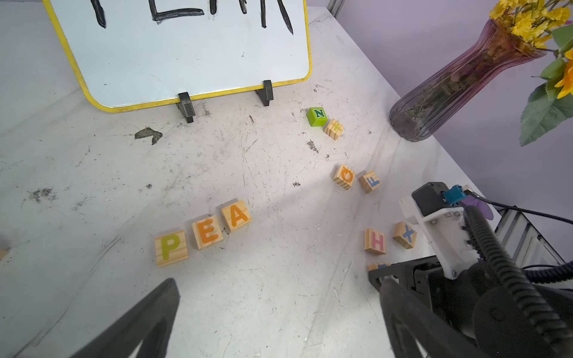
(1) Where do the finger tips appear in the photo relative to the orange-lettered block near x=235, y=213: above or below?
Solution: The finger tips appear below the orange-lettered block near x=235, y=213 in the photo.
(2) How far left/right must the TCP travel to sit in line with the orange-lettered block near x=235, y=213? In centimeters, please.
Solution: 5.9 cm to the left.
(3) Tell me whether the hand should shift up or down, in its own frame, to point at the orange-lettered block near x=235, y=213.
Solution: It's down in the gripper's frame.
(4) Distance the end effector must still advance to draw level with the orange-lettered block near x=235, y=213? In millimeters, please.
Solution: Around 149 mm to go.
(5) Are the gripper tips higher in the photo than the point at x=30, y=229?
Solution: No.
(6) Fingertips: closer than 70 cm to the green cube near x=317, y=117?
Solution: yes
